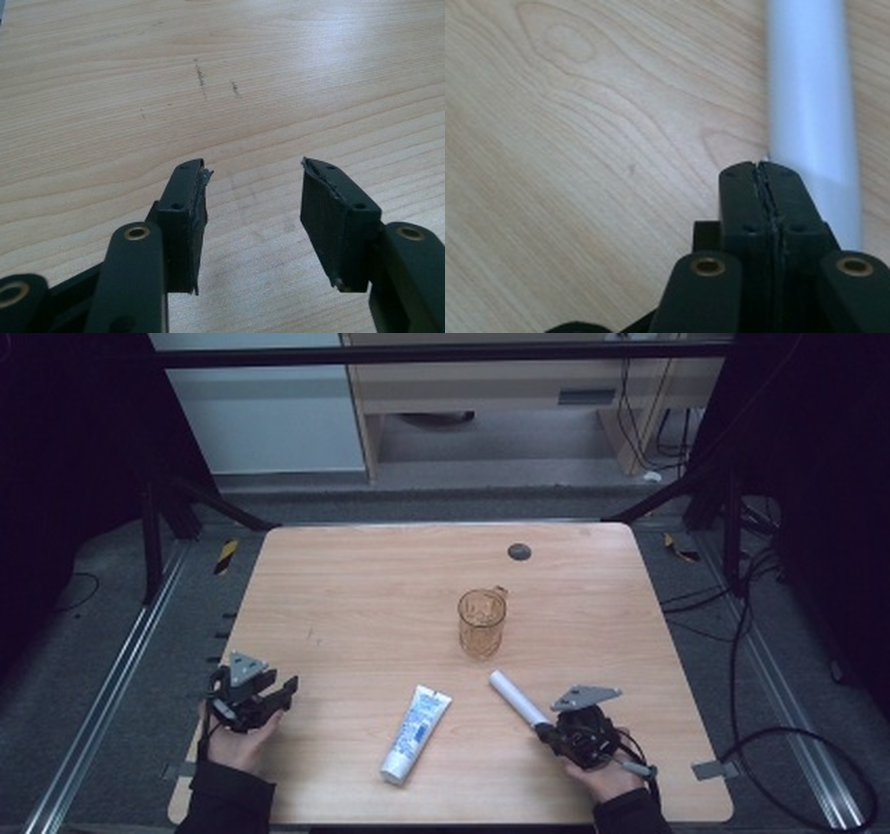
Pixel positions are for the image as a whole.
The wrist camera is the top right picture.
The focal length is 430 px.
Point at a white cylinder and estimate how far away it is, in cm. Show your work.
Location: (808, 59)
Endpoints: (771, 93), (852, 89)
Apparent size = √((852 − 771)² + (93 − 89)²) = 81 px
Real size ≈ 2.5 cm
Distance from the camera = focal length × real size / apparent size = 430 × 2.5 / 81 = 13.3 cm
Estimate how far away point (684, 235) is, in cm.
12.9
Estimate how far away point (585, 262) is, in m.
0.13
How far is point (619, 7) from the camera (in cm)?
16.5
